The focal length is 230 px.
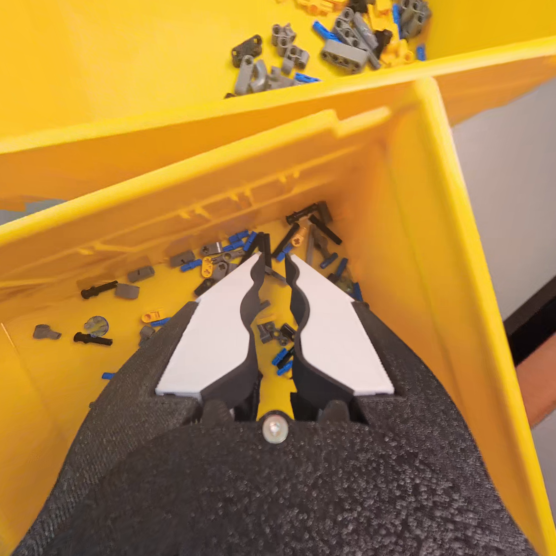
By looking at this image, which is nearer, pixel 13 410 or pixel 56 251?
pixel 56 251

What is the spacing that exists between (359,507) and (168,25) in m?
0.254

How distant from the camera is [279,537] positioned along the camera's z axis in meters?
0.038

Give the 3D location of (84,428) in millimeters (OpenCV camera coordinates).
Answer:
(-46, 35, 55)

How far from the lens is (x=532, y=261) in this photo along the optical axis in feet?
0.637

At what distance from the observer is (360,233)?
6.05 inches

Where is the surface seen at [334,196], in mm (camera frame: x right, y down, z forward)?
(40, -57, 163)

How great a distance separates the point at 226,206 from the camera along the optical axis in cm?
11.2

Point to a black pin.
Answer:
(266, 249)

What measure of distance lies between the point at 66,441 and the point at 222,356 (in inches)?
8.36

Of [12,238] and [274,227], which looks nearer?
[12,238]

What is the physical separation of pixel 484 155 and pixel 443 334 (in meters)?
0.163

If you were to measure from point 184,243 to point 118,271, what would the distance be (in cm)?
5.1

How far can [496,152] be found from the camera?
0.183 meters

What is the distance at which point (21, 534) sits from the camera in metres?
0.146

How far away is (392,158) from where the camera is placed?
103 millimetres

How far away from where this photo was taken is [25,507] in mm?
152

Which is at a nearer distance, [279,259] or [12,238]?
[12,238]
